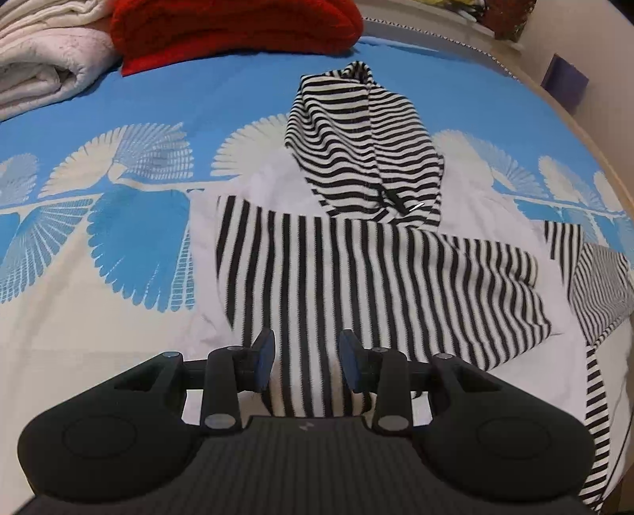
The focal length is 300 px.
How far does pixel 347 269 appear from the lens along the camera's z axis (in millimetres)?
271

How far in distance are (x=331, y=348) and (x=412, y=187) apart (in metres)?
0.218

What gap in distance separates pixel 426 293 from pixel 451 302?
2.9cm

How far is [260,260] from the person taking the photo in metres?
0.264

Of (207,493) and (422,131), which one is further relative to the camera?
(422,131)

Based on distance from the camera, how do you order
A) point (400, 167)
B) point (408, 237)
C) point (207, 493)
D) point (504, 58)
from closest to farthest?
point (207, 493) < point (408, 237) < point (400, 167) < point (504, 58)

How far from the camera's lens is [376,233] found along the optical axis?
0.285m

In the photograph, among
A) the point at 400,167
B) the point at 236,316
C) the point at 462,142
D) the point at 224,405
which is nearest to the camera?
the point at 224,405

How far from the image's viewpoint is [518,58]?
33.96 inches

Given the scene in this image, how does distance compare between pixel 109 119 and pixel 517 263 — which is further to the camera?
pixel 109 119

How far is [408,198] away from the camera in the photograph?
1.066 ft

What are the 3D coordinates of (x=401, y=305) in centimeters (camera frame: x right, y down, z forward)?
(8.3, 3.6, 25.9)

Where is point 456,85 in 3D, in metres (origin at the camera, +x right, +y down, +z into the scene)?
(0.383, -0.473, 0.599)

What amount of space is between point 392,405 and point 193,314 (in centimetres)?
22.4

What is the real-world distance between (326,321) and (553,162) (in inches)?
27.56

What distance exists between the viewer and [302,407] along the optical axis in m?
0.208

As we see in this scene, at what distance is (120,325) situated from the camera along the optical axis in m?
0.241

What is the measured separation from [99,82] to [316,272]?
2.331ft

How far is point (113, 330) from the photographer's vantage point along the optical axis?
237 mm

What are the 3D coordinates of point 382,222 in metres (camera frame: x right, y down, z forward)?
(0.076, -0.045, 0.303)

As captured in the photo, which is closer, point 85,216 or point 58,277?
point 58,277

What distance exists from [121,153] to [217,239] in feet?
0.845

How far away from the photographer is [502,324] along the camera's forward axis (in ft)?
0.843
